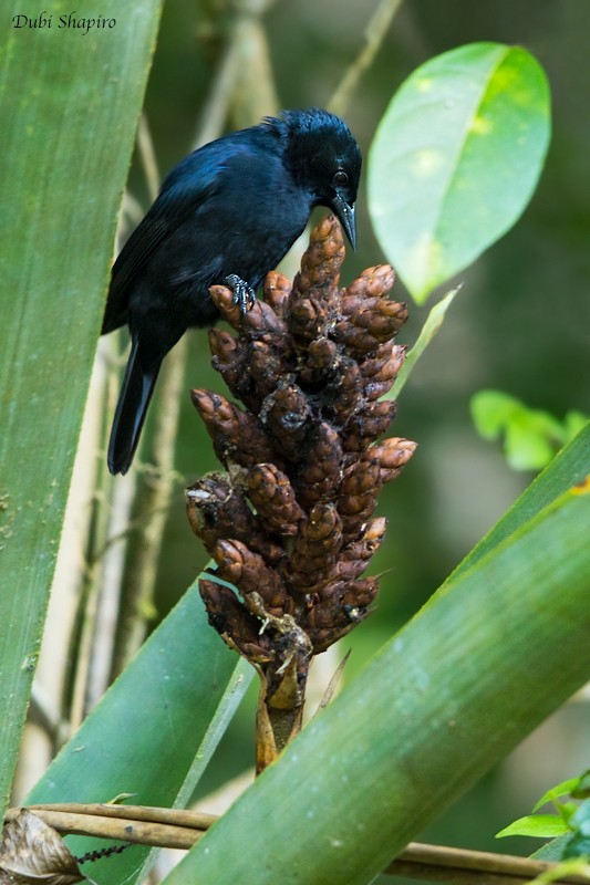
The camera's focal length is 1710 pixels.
Give your best guess for how wide the small green leaf in background at (457, 158) is.
Approximately 68 mm.

How long is the small green leaf in background at (457, 158) please?
Approximately 105 mm.

